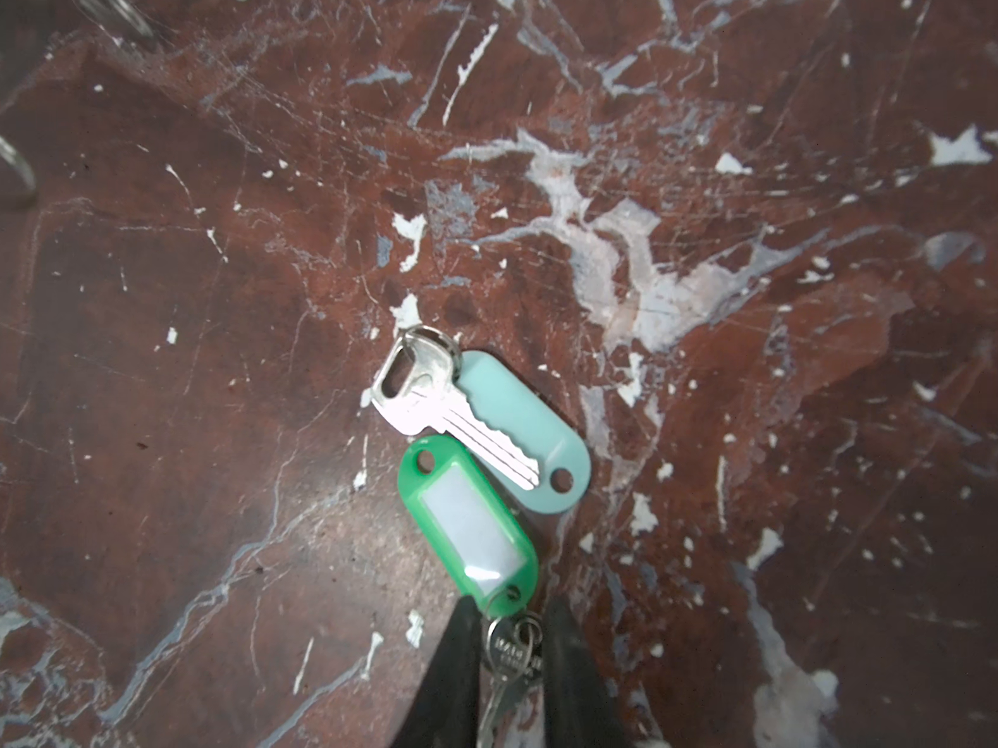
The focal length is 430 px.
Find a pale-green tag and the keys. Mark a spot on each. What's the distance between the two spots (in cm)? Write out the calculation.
Pale-green tag: pixel (525, 429), depth ~ 11.3 cm
Keys: pixel (440, 410), depth ~ 11.8 cm
Gap in the image plane ~ 2.4 cm
Depth gap = 11.8 - 11.3 = 0.5 cm
Straight-line distance = sqrt(gap in the image plane**2 + depth gap**2) = sqrt(2.4**2 + 0.5**2) = 2.5 cm
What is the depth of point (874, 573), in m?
0.097
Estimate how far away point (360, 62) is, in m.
0.137
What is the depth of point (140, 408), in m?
0.142
